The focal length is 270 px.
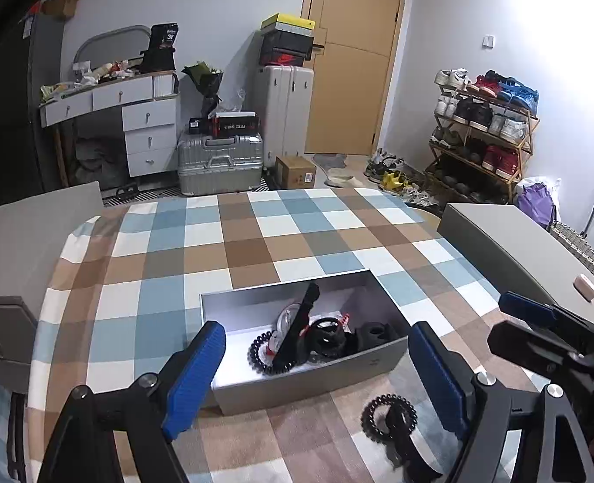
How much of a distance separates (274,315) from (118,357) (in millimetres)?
185

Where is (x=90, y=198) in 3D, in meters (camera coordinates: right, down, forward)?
(-0.438, -0.095, 0.436)

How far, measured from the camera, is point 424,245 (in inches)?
17.90

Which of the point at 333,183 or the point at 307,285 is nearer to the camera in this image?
the point at 307,285

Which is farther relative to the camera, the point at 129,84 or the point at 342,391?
the point at 129,84

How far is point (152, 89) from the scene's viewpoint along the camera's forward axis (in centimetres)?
118.2

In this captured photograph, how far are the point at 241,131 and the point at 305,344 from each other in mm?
1318

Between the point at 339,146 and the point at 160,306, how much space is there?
2.31 metres

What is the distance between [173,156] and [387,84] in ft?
6.21

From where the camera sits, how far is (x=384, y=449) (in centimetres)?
17.4

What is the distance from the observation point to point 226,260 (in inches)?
14.67

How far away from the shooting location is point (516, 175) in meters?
1.05

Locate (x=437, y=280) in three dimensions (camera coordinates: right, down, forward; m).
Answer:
(0.219, 0.060, 0.375)

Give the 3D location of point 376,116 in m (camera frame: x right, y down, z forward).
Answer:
(0.719, -1.174, 2.227)

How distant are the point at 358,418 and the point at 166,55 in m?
1.78

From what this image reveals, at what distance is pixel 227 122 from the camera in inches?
49.97

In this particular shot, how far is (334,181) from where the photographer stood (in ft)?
5.54

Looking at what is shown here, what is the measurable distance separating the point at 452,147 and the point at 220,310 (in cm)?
165.6

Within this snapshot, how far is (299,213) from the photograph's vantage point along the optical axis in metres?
0.50

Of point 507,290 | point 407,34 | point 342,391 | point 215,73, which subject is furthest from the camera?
point 407,34

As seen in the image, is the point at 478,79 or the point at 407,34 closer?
the point at 478,79

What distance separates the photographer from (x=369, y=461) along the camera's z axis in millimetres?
166

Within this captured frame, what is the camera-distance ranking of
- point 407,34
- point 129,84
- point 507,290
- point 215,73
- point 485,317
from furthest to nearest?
point 407,34 > point 215,73 > point 129,84 > point 507,290 > point 485,317
